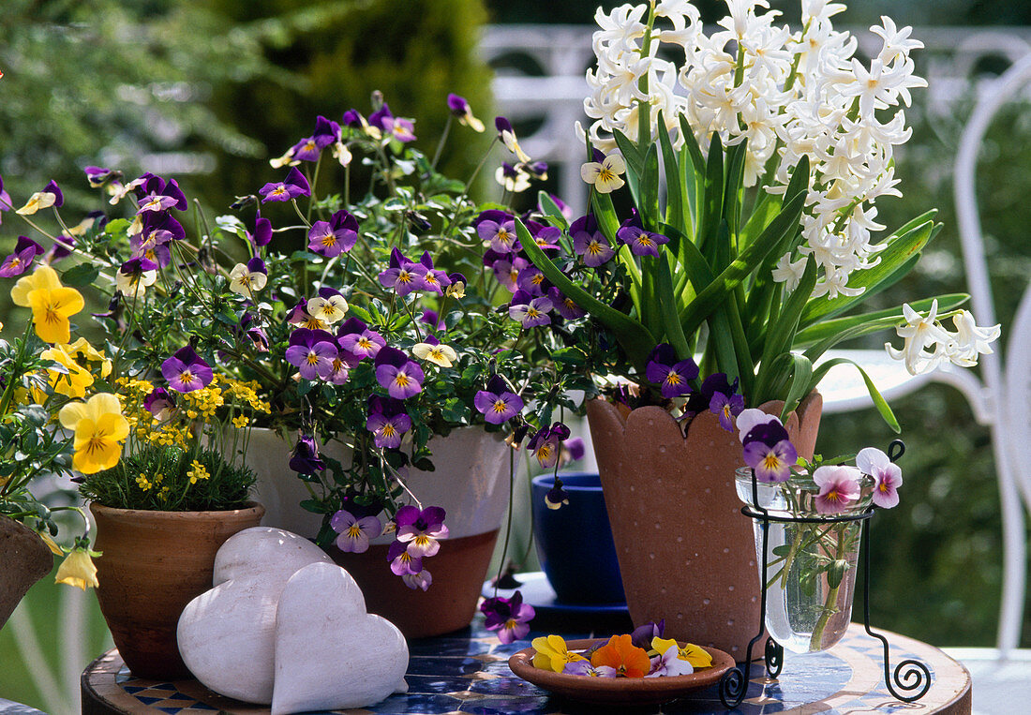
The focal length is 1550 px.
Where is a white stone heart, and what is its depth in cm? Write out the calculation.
Position in the image: (243, 613)
Edge pixels: (214, 690), (276, 528)
Span in the image = √((276 − 214)² + (690 − 528)²) = 173 px
Physical span ≈ 10.0 cm
Distance = focal length × physical span ÷ span in the image = 1550 × 10.0 ÷ 173 = 89.6 cm
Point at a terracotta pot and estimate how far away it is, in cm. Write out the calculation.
Position in the image: (684, 518)
Edge pixels: (662, 409), (709, 646)
Span in the image = √((709 − 662)² + (646 − 409)²) = 242 px
Physical span ≈ 15.1 cm
Distance = focal length × physical span ÷ span in the image = 1550 × 15.1 ÷ 242 = 96.7 cm
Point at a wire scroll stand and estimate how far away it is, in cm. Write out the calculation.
Position in the image: (773, 654)
Edge pixels: (753, 470), (895, 697)
Span in the image = √((895 − 753)² + (697 − 470)²) = 268 px
Physical span ≈ 16.2 cm
Distance = focal length × physical span ÷ span in the image = 1550 × 16.2 ÷ 268 = 93.7 cm
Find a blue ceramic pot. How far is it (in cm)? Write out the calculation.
Position in the image: (576, 541)
Edge pixels: (559, 475), (594, 603)
Span in the image = √((594 − 559)² + (603 − 475)²) = 133 px
Physical span ≈ 9.6 cm
Distance = focal length × physical span ÷ span in the image = 1550 × 9.6 ÷ 133 = 111.9 cm
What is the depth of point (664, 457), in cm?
96.2
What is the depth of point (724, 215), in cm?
98.2
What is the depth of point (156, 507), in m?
0.947
